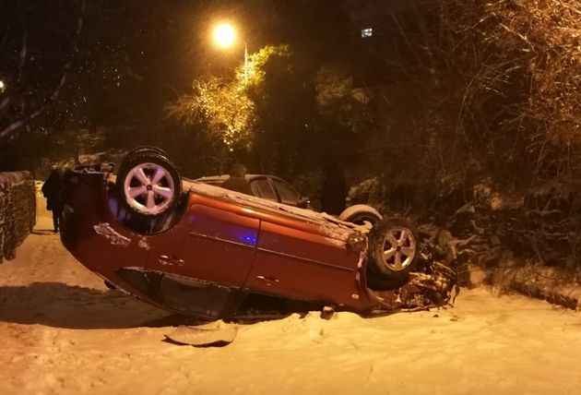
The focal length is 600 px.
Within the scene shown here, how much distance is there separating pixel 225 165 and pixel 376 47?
6.60 m

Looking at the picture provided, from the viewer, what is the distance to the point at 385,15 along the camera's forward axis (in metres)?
20.3

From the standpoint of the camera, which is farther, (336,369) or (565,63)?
(565,63)

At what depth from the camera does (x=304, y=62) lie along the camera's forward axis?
793 inches

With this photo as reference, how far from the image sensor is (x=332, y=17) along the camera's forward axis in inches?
847

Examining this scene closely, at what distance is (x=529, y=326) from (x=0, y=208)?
315 inches

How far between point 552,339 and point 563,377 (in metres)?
1.29

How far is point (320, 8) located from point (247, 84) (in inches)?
169

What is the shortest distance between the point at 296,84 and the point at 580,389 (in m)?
16.2

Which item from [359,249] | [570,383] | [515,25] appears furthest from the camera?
[515,25]

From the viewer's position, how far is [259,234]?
21.2 ft

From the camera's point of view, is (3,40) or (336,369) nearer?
(336,369)

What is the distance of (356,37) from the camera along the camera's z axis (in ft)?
68.1

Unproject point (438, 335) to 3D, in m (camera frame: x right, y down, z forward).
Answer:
(1.55, 1.44, 6.31)

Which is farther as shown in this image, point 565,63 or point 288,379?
point 565,63

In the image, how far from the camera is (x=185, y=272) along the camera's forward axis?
6332 mm

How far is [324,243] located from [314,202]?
1238cm

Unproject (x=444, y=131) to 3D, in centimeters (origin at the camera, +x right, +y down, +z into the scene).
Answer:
(320, -138, 1261)

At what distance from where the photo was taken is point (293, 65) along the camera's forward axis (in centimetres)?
1994

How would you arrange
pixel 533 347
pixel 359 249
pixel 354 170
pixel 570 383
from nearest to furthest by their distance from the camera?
pixel 570 383 → pixel 533 347 → pixel 359 249 → pixel 354 170

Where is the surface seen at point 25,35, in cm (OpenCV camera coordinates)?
(-428, -261, 977)

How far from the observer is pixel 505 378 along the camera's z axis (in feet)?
15.8

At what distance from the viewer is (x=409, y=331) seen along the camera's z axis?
6.51 metres
